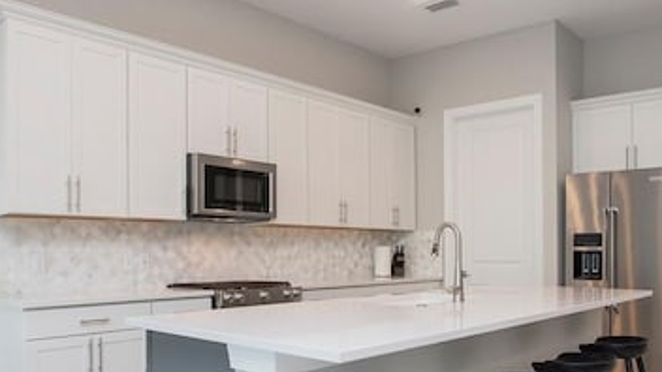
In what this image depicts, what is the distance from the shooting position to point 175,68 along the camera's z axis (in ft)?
13.1

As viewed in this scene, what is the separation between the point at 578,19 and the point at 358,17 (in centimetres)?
181

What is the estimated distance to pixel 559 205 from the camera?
17.0ft

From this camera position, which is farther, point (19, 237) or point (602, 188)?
point (602, 188)

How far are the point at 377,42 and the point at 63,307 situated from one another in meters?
3.81

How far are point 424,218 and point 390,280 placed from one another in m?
1.06

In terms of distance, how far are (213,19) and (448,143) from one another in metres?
2.39

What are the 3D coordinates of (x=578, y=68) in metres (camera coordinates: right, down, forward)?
(2.22, -1.04, 5.66)

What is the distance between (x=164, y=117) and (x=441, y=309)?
7.28ft

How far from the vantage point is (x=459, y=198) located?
5.76m

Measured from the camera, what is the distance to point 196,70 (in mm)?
4119

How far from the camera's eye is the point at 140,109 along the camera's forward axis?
3.79 m

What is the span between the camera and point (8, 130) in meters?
3.23

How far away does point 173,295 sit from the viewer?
11.6 feet

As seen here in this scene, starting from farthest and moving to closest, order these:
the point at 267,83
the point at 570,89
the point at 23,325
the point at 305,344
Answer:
the point at 570,89 → the point at 267,83 → the point at 23,325 → the point at 305,344

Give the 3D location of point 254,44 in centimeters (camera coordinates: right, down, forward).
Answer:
(-60, -110, 503)

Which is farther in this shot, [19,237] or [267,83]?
[267,83]

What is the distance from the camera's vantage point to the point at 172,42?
4.46 metres

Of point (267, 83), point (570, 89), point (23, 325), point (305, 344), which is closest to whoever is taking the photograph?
point (305, 344)

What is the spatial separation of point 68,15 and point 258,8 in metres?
1.65

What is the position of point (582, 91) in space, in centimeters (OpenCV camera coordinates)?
(227, -85, 570)

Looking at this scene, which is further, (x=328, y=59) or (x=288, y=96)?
(x=328, y=59)

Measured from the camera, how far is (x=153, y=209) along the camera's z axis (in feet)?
12.5
